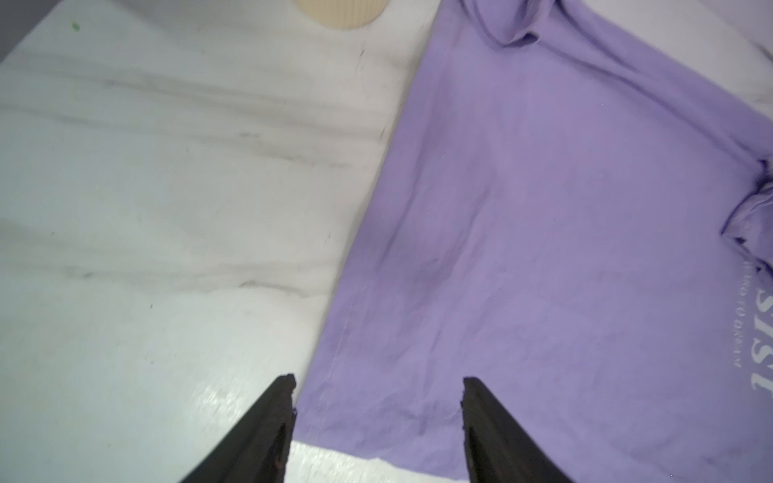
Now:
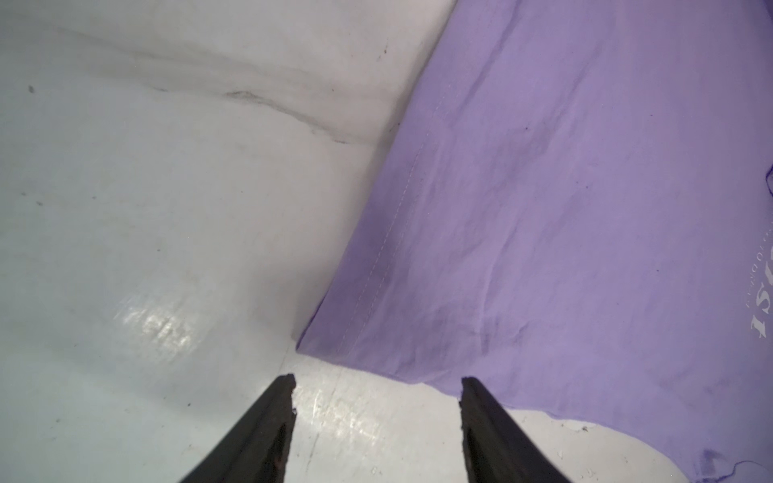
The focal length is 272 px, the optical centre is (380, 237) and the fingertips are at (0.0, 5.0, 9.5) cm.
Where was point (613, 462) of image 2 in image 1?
out of view
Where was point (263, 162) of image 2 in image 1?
[260, 319]
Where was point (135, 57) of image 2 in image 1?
[195, 278]
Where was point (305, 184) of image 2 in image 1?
[284, 327]
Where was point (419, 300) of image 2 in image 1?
[366, 395]
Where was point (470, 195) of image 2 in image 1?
[397, 314]
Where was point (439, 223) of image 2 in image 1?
[375, 338]
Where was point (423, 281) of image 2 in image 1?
[367, 381]
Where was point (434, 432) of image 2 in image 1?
out of view
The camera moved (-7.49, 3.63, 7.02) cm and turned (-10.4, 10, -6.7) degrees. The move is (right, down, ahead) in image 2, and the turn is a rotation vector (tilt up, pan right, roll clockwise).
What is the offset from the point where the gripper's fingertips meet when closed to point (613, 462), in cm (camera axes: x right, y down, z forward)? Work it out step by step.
Same point in image 1: out of view, so can't triangulate
Depth ≈ 19.9 cm
Right of the camera ≈ 17.1 cm
Down from the camera ≈ 15.5 cm
From the fingertips = (right, down, depth) − fingertips = (17.1, 15.5, 19.9) − (0.0, 5.0, 9.5) = (17.1, 10.5, 10.4) cm
If I closed now, would that point be between the fingertips? no
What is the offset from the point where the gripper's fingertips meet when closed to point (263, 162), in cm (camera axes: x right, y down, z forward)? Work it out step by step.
Same point in image 1: (260, 319)
Lens distortion: small, but non-square pixels can throw off triangulation
Depth ≈ 11.1 cm
Right of the camera ≈ -4.8 cm
Down from the camera ≈ -2.9 cm
From the fingertips = (right, down, depth) − fingertips = (-4.8, -2.9, 11.1) − (0.0, 5.0, 9.5) = (-4.8, -7.9, 1.6) cm
If I closed now, would that point be between the fingertips? no
